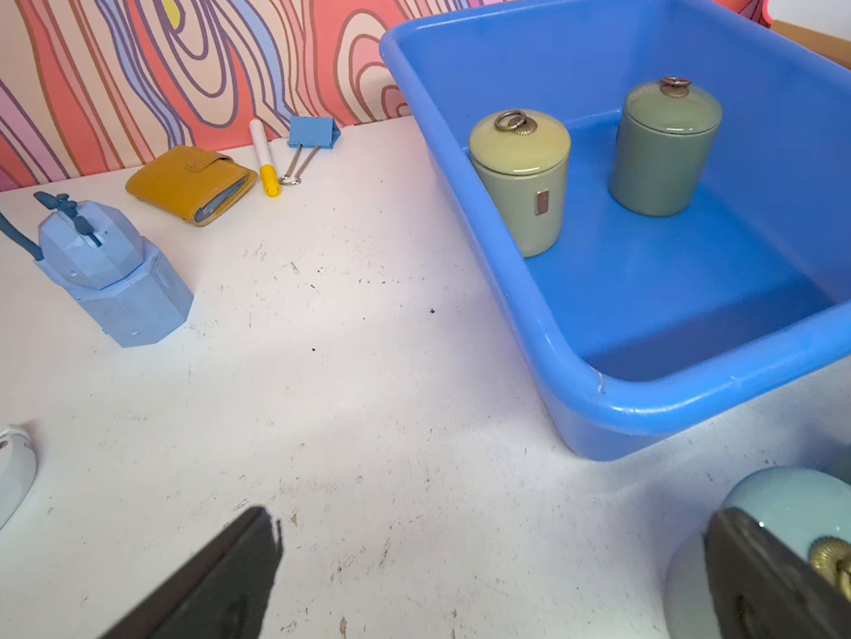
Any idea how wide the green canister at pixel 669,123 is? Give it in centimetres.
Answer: 7.6 centimetres
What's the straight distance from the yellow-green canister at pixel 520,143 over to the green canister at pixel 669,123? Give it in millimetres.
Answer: 127 millimetres
